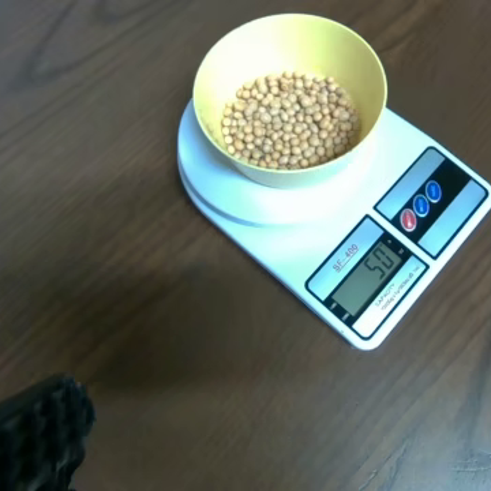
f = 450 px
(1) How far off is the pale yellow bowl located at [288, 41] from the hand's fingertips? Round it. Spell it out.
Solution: Twenty-seven centimetres.
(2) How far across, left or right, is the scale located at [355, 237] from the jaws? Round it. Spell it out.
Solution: Right: four centimetres.
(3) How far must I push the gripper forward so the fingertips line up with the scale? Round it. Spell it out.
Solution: Twenty centimetres.
